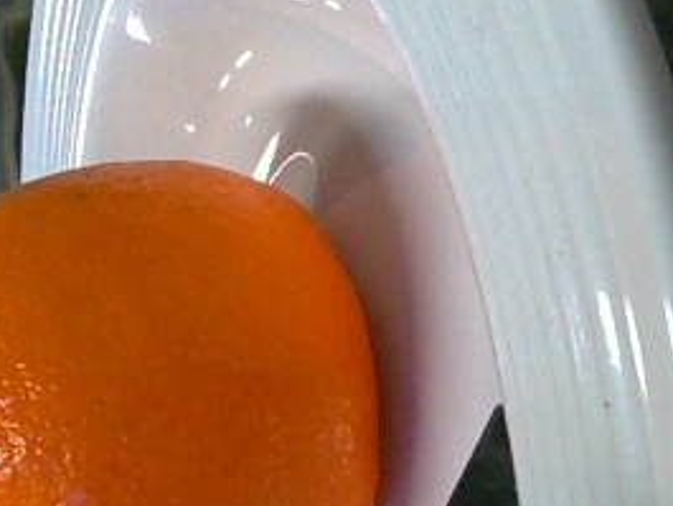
Query: Need depth of the point at 631,476 from the camera.
Result: 6.3 cm
Query: Need depth of the point at 557,425 from the camera.
Result: 7.0 cm
Query: Need depth of the point at 648,118 from the camera.
Result: 5.9 cm
Query: Need depth of the point at 247,235 from the camera.
Result: 14.9 cm
